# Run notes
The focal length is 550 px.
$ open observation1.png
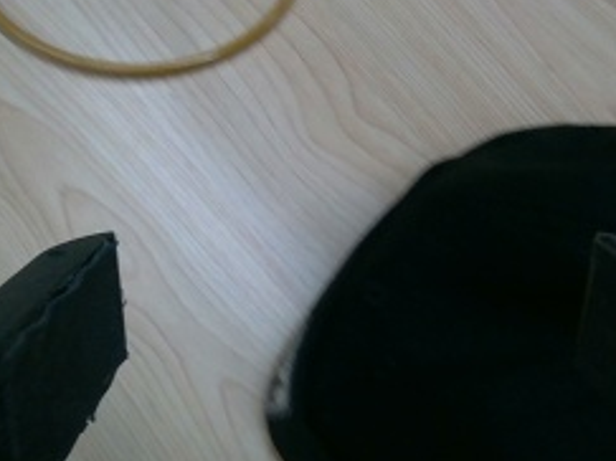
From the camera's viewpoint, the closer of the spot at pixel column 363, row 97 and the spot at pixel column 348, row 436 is the spot at pixel column 348, row 436.
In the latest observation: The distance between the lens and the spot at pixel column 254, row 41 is 0.250 m.
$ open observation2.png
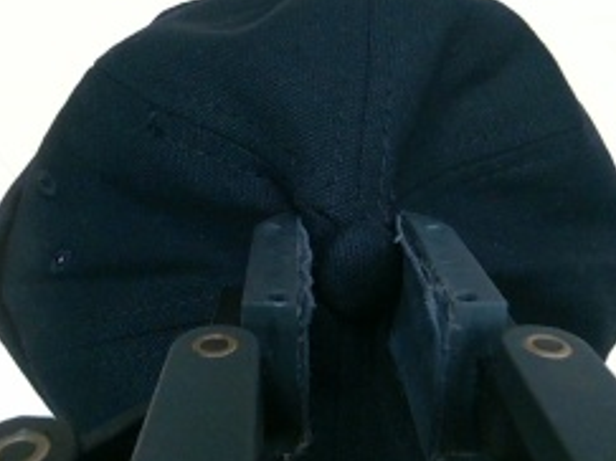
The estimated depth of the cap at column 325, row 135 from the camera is 0.109 m.
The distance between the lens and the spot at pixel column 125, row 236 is 0.123 m.
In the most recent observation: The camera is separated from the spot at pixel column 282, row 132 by 0.111 m.
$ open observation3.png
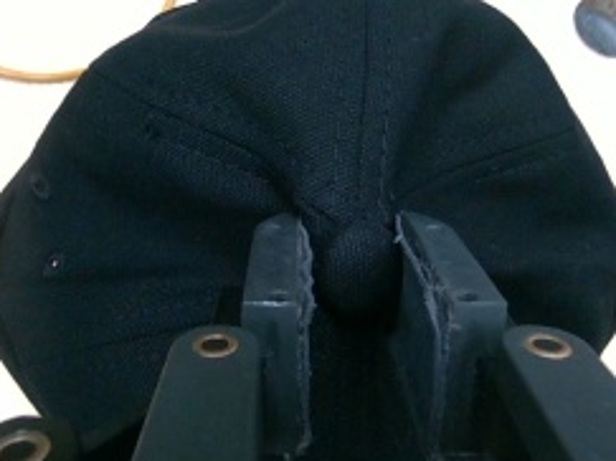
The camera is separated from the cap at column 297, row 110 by 0.110 m.
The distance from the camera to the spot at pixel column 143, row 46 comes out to 0.129 m.
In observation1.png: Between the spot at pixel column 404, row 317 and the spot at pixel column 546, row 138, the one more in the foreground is the spot at pixel column 404, row 317.
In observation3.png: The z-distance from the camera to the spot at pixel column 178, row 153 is 0.117 m.
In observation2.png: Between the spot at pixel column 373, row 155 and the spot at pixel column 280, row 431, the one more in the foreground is the spot at pixel column 280, row 431.
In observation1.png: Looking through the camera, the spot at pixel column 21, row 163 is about 0.216 m away.
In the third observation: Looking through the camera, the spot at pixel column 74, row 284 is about 0.127 m away.
